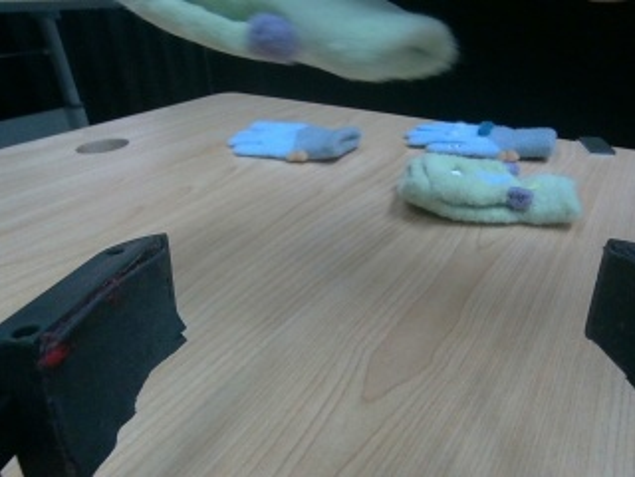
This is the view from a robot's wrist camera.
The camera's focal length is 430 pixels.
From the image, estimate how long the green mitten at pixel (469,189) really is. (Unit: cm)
11.1

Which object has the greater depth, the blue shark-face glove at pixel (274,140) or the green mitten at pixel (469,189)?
blue shark-face glove

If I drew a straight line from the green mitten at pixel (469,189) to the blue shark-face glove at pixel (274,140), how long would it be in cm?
20.9

